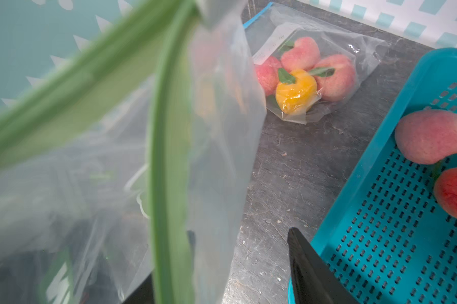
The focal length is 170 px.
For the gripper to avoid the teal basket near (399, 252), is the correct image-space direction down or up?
up
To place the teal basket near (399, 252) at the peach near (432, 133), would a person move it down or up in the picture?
up
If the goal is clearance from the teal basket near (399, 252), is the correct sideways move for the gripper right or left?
left
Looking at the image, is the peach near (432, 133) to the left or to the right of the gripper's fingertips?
right
